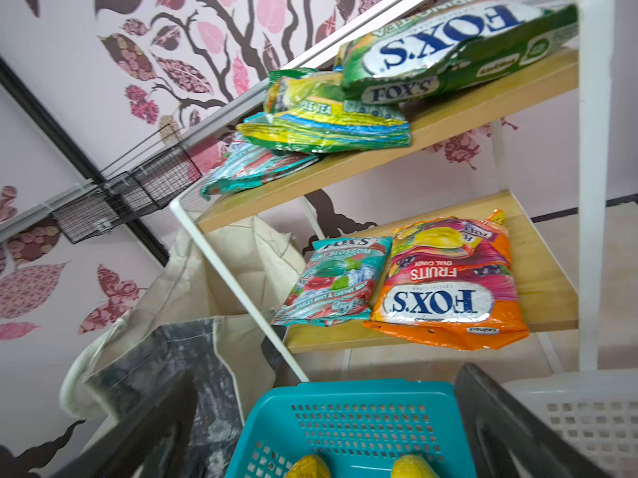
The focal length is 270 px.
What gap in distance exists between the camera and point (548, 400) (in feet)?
0.726

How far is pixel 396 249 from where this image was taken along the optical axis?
316 mm

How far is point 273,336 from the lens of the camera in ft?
1.012

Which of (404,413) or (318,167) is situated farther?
(404,413)

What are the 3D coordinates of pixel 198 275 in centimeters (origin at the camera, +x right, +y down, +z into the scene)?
(-21.1, 5.8, 48.0)

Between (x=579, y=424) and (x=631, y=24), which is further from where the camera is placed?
(x=631, y=24)

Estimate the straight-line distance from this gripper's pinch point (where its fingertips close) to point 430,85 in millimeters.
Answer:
153

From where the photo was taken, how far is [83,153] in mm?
765

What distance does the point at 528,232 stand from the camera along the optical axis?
0.909 feet

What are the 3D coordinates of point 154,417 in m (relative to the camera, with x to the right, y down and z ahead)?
(-0.045, 0.046, 0.076)

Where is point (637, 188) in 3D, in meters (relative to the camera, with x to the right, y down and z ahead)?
(0.572, -0.086, 0.464)

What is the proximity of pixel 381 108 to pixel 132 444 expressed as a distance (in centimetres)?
17.8

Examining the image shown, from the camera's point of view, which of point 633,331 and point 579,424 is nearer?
point 579,424

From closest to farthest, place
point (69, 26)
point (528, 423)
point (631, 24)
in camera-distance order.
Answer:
point (528, 423)
point (631, 24)
point (69, 26)

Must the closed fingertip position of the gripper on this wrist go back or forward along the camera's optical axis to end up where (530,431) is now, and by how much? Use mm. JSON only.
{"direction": "back", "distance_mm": 33}

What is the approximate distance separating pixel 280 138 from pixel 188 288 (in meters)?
0.344

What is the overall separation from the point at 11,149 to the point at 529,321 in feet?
3.475

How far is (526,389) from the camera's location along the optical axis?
0.228 m

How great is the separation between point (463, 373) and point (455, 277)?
0.171 meters

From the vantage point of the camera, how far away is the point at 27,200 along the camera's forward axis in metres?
0.674

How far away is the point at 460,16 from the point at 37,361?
96.3cm

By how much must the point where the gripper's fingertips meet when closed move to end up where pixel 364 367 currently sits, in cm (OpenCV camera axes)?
(7.2, 14.7, 34.3)

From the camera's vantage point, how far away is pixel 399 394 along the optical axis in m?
0.279

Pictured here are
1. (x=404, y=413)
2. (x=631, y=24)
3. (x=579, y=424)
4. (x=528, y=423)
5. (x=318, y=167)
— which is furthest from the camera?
(x=631, y=24)

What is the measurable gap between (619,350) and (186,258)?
2.010ft

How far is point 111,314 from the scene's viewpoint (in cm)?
78.3

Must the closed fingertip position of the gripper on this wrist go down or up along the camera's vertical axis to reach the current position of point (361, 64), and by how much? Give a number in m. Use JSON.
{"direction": "up", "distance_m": 0.144}
